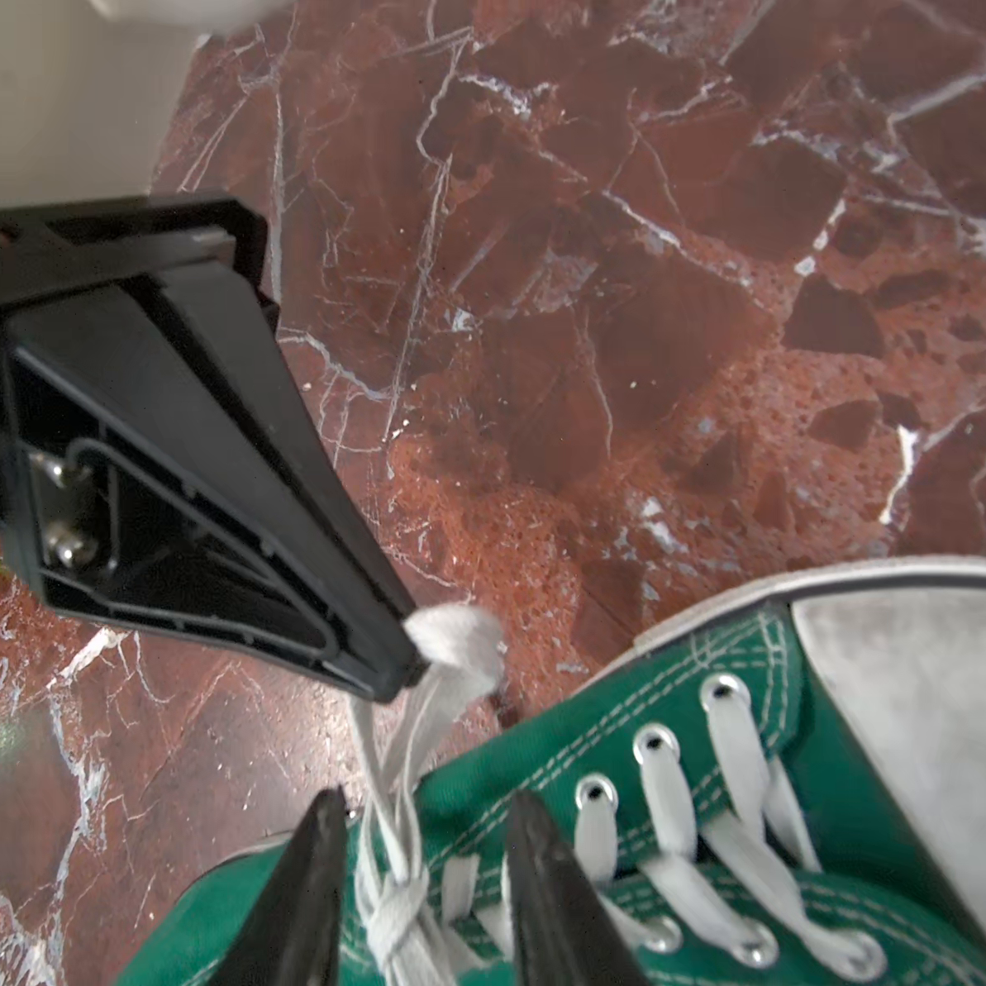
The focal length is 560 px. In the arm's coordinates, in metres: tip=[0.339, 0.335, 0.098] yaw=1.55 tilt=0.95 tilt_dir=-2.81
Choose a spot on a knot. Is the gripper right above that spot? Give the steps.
Knot: pixel (400, 906)
Going straight down, the gripper lands at: (540, 786)
Offset right in the image: about -0.015 m
Offset up in the image: about -0.017 m
Image right, in the arm's axes = (cos(yaw), sin(yaw)) = (cos(1.55), sin(1.55)) = (0.021, 1.000)
Image up, in the arm's axes = (-sin(yaw), cos(yaw)) = (-1.000, 0.021)
Move = offset right * image right + offset up * image up = -0.015 * (0.021, 1.000) + (-0.017) * (-1.000, 0.021) = (0.017, -0.015) m
Goal = tip + move = (0.339, 0.335) + (0.017, -0.015) = (0.356, 0.320) m
Distance to move = sqrt(0.017^2 + (-0.015)^2) = 0.023 m
Lined up (within 0.02 m)? 0.023 >= 0.02, so no
